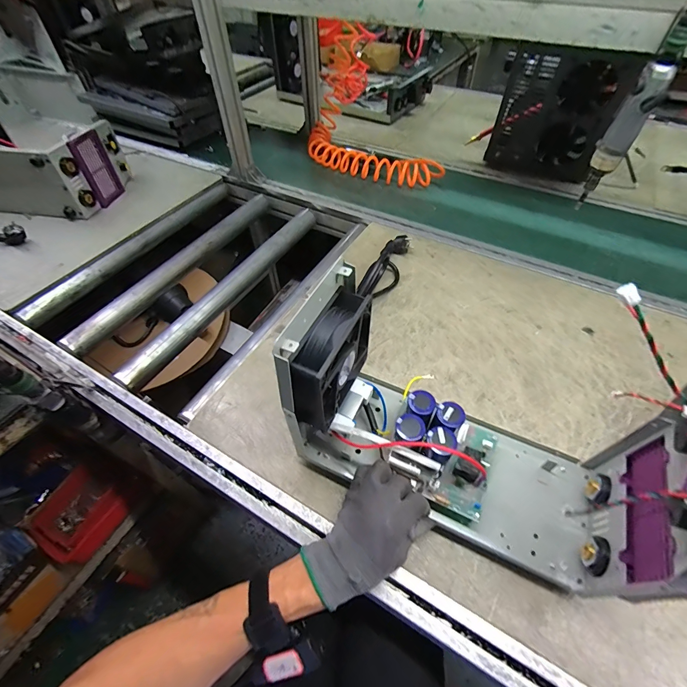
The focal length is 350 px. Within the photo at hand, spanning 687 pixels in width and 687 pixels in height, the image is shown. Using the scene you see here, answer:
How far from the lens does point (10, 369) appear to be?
1.371 ft

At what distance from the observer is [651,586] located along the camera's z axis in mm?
275

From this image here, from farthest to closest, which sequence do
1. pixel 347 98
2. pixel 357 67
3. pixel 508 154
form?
pixel 347 98
pixel 357 67
pixel 508 154

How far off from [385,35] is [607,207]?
139.7cm

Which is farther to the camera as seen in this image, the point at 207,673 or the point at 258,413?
the point at 258,413

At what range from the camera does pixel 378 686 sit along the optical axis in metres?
0.415

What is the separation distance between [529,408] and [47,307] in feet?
2.953

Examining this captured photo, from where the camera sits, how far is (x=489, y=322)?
62.7cm

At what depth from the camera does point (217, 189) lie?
0.978m

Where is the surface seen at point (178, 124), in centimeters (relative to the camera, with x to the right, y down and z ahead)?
(-46.9, -62.4, 99.4)

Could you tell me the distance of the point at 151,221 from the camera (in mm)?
853

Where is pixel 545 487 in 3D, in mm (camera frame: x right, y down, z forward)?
(253, 180, 437)

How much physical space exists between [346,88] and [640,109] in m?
0.972

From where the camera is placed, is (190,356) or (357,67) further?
(357,67)

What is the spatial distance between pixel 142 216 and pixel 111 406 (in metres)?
0.526

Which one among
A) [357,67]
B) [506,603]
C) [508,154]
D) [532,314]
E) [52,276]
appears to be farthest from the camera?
[357,67]

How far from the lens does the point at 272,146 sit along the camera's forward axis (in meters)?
1.128

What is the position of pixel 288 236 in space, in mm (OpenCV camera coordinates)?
(-134, -259, 844)

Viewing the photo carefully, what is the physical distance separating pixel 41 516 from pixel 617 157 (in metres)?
1.278

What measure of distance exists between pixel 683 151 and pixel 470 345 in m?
1.108

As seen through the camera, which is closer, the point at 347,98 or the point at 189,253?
the point at 189,253

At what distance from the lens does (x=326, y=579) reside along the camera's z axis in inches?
13.67

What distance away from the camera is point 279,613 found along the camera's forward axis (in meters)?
0.339
